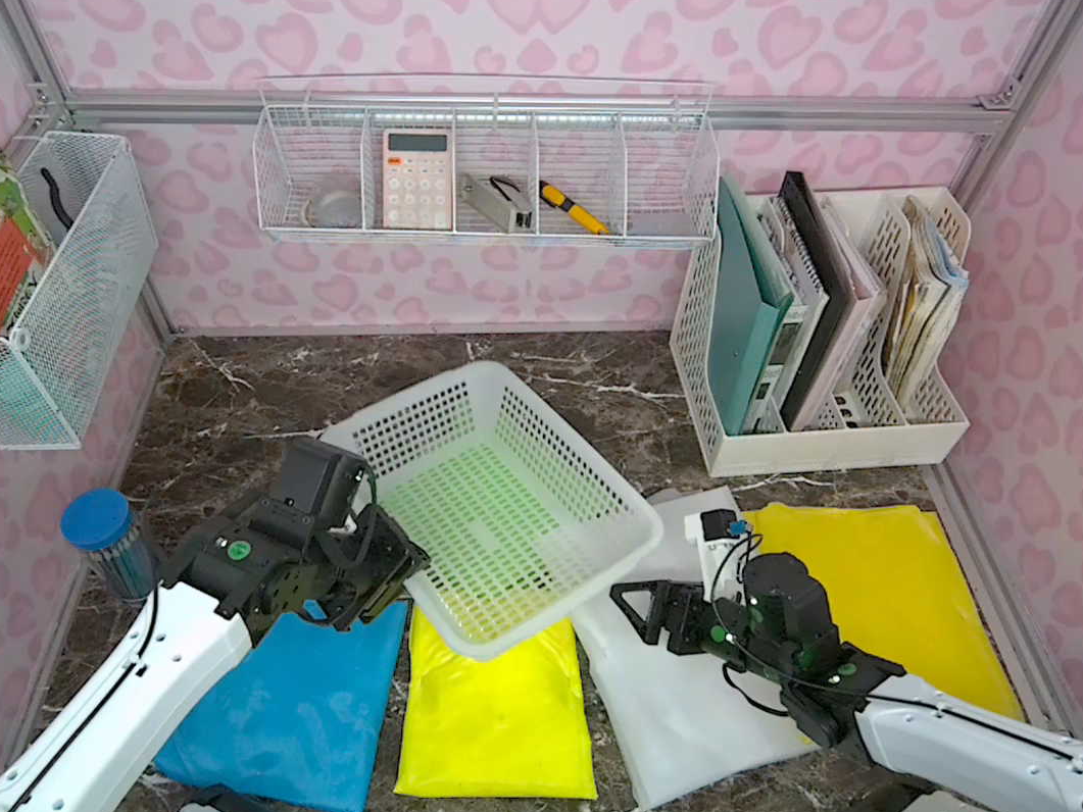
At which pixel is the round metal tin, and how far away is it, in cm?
(337, 206), 94.9 cm
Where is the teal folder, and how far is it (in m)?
(750, 306), 0.834 m
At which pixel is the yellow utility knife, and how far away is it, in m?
(548, 193), 1.011 m
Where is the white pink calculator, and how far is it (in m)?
(417, 171), 0.967 m
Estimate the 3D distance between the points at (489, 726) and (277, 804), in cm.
23.3
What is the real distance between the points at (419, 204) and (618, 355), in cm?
41.4
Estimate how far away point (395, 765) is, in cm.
80.7
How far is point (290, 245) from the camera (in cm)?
115.3
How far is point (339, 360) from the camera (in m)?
1.20
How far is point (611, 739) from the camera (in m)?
0.83
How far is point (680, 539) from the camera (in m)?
0.80
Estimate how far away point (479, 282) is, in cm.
120.7
